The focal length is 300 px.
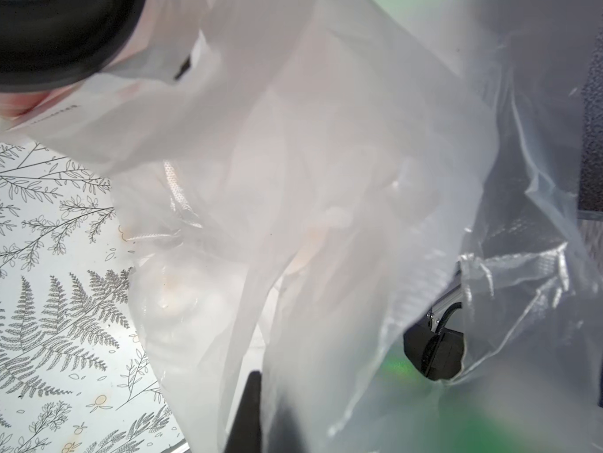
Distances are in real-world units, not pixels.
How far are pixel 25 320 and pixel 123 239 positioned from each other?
0.294 feet

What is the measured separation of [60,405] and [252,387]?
10.12 inches

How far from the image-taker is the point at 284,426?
72 millimetres

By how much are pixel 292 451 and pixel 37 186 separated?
0.246 meters

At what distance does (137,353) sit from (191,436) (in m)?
0.109

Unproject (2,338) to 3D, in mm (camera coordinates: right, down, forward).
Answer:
(-225, 79, 197)

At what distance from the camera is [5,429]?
0.679ft

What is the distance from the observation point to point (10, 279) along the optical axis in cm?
19.4

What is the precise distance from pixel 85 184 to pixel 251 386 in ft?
0.719

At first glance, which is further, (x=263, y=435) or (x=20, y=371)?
(x=20, y=371)

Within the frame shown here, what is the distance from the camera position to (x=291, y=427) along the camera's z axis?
72 mm

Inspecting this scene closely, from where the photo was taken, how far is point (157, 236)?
255 mm

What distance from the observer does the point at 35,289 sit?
8.07 inches

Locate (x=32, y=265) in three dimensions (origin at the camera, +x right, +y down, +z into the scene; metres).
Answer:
(-0.206, 0.028, 0.202)

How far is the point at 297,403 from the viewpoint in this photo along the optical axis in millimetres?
82

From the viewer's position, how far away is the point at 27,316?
205mm

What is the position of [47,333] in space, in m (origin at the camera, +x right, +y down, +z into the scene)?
(-0.204, 0.081, 0.215)

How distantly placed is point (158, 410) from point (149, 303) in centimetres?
10.8

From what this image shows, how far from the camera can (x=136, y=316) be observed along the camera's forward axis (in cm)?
25.8

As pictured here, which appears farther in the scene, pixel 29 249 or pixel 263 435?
pixel 29 249
